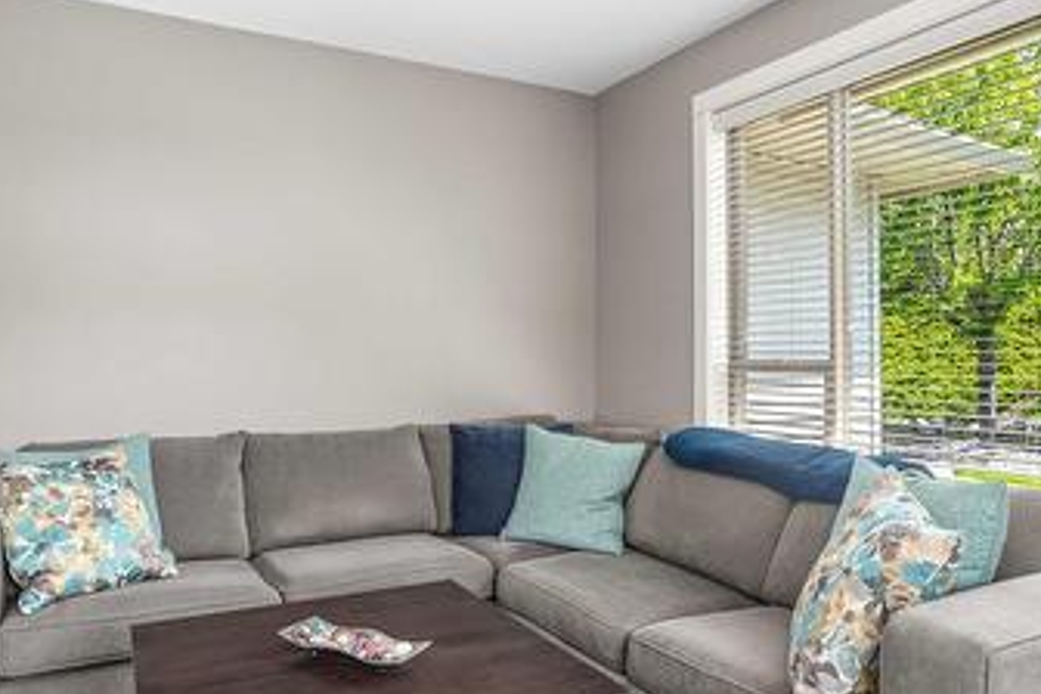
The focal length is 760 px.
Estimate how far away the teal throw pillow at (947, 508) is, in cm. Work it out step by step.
Edges: (843, 501), (1006, 537)
True span ~ 37.4 cm
Apparent span = sqrt((1006 - 843)**2 + (537 - 501)**2) = 167 px
Depth = focal length * true span / apparent span = 760 * 37.4 / 167 = 170.2 cm
